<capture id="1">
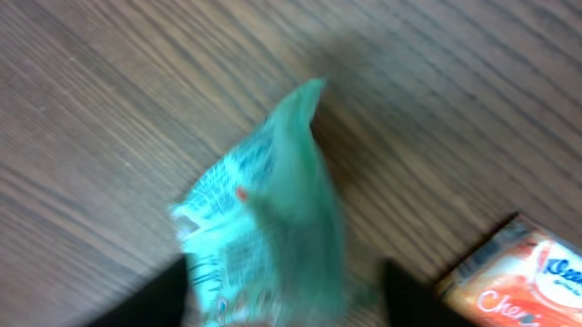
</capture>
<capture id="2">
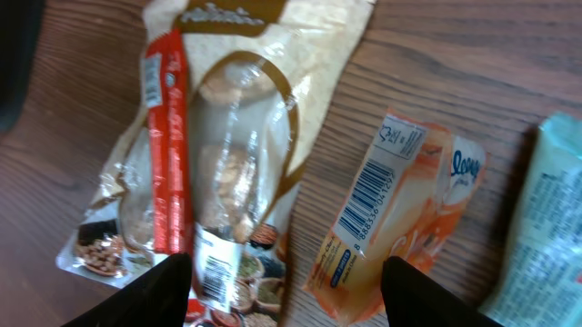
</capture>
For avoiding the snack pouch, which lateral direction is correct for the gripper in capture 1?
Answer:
left
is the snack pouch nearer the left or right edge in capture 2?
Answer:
right
